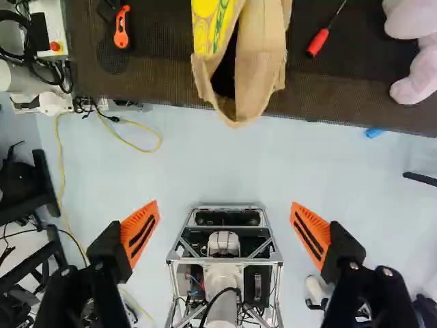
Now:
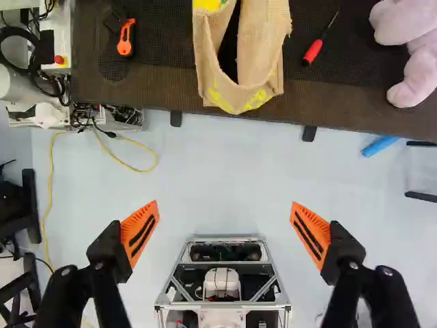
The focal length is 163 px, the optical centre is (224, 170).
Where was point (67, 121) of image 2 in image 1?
[71, 107]
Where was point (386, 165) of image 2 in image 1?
[388, 146]
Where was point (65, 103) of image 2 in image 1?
[66, 90]
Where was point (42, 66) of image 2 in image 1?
[38, 53]
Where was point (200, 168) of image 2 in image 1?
[203, 148]
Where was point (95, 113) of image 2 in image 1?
[97, 100]
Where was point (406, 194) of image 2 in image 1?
[404, 174]
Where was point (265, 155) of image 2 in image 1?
[267, 135]
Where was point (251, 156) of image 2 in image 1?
[253, 137]
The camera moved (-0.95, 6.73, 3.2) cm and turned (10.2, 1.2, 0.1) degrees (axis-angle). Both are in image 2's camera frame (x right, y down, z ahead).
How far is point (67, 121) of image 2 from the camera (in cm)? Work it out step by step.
Match in image 1: (71, 107)
Lens distortion: small
Corrected for the turn = (71, 107) rotated by (-10.2, -1.2, -0.1) degrees = (72, 138)
Shift in y = 138 - 121 = 17 px
Pixels from centre = 138 - 170 = -32 px
Depth = (focal length · move down - pixels from centre · move ahead) / shift = (163 · 6.73 - (-32) · 3.2) / 17 = (1096.99 - (-102.4)) / 17 = 1199.39 / 17 = 70.6 cm
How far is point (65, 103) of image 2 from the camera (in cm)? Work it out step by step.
Match in image 1: (66, 90)
Lens distortion: too large to triangulate
Depth ≈ 65.4 cm
